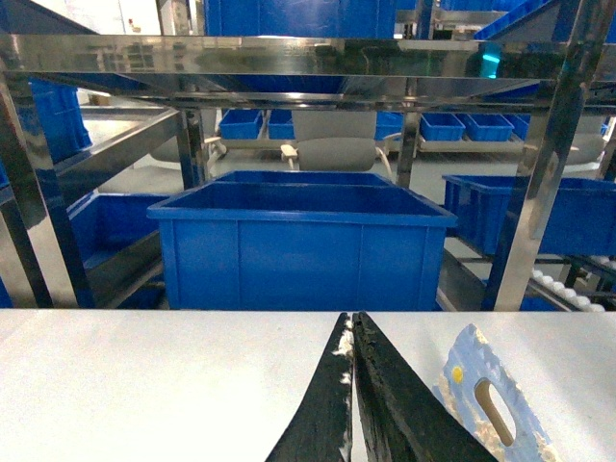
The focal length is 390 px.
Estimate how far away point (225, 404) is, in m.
0.417
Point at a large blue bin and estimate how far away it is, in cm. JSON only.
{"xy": [248, 245], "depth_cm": 60.6}
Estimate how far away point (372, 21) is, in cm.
67.1
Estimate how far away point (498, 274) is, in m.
0.558
